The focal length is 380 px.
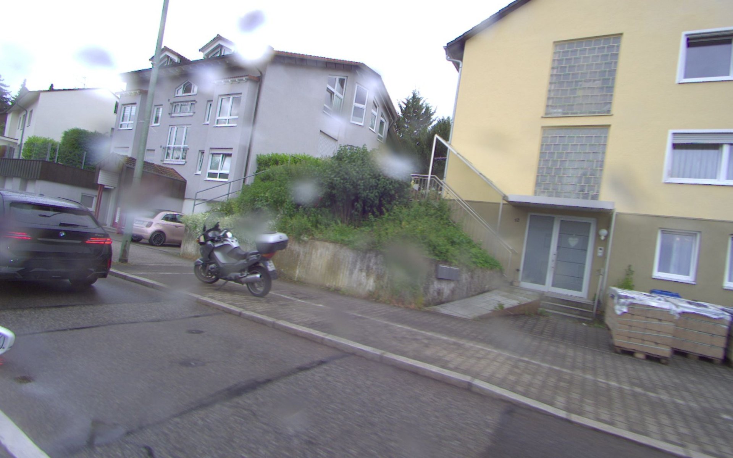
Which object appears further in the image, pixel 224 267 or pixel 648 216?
pixel 648 216

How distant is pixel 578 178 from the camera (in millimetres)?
13599

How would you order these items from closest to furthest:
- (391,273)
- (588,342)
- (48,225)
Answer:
1. (48,225)
2. (588,342)
3. (391,273)

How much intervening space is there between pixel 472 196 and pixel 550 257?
3.19 metres

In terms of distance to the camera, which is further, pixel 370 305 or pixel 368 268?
pixel 368 268

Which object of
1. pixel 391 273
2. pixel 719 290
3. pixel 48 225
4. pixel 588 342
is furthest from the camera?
pixel 719 290

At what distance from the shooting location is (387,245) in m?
9.64

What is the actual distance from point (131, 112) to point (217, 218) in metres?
17.6

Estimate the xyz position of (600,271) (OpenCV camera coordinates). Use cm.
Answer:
(693, 94, 1125)

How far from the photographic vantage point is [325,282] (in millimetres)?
10140

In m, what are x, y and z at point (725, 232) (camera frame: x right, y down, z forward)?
(9.44, -0.17, 9.94)

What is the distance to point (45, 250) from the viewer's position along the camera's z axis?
5.31 m

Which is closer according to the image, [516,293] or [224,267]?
[224,267]

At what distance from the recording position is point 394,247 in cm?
951

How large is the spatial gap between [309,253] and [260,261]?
130 inches

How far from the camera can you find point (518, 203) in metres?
12.3

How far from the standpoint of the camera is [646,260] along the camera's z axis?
35.2 feet

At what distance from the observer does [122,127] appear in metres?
25.4

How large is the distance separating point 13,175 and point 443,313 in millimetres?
29719

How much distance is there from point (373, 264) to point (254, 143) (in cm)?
1255

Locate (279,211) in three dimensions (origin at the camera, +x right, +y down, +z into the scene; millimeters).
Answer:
(-2912, -870, 12388)

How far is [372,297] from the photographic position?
9228mm

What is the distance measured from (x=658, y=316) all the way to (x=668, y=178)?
20.0ft
